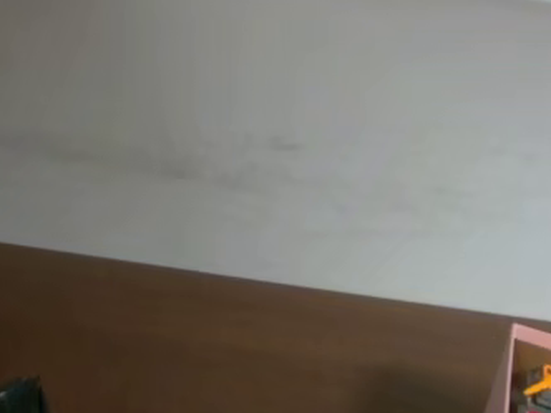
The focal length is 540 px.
[request] Is pixel 266,52 nearer than 30 centimeters to the camera or not? Write 1 for yes and 0 for no.
[reply] 0
[request] Pixel 440,400 and pixel 68,10: distance?
[reply] Approx. 55.0 centimeters.
[request] Depth reading at pixel 120,52?
[reply] Approx. 60.3 centimeters.
[request] How much farther from the viewer is pixel 299,150 than pixel 440,400?
[reply] Approx. 14.2 centimeters.
[request] Pixel 68,10 — depth?
[reply] Approx. 59.6 centimeters.
[request] Find the difference in distance from the camera, pixel 67,138 versus pixel 336,382.
[reply] Approx. 15.3 centimeters.
